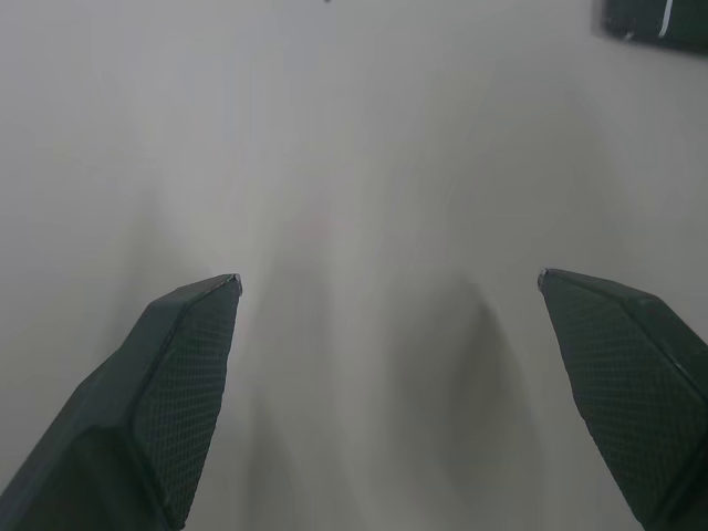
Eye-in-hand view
How far is point column 201, row 388 to point column 397, row 253?
A: 6.6 cm
B: 11.2 cm
-> A
Checking: how far is point column 185, row 361 from my camera right now?
A: 66.8 cm
B: 7.0 cm
C: 31.5 cm
D: 14.8 cm
-> B
i need the depth for point column 159, row 231
A: 7.8 cm
B: 17.4 cm
C: 26.0 cm
D: 11.6 cm
-> D
What depth does the camera see point column 344, row 219 at?
A: 2.8 cm
B: 5.9 cm
C: 12.6 cm
-> C
